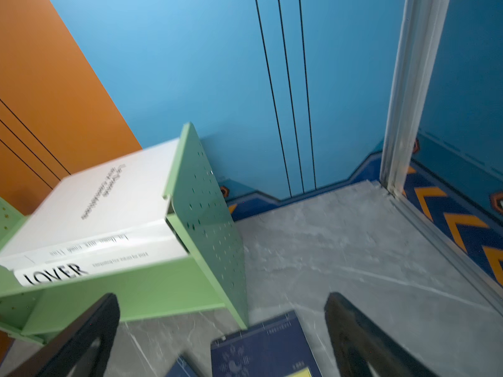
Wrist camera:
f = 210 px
jaw tip to the white book at 82,266 distance: 274 millimetres.
left-right and up-down from the tool axis to the blue book at 266,351: 88 millimetres to the right and 351 millimetres down.
measured depth of the blue book at 266,351: 393 millimetres.
